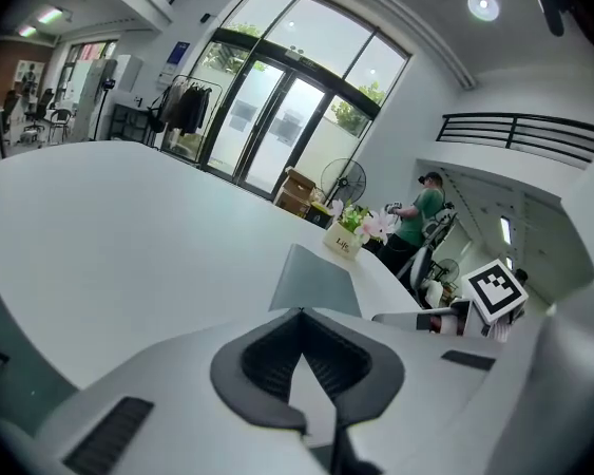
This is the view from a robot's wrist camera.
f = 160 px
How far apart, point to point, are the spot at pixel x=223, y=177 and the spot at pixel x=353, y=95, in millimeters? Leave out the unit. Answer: 2998
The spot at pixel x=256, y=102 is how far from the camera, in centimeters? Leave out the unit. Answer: 229.7
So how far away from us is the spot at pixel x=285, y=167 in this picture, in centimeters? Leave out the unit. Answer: 288.6
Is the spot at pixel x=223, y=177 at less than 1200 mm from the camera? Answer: No.
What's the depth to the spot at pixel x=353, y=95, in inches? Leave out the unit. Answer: 89.8
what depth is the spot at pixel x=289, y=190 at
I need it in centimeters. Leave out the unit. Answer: 257.4
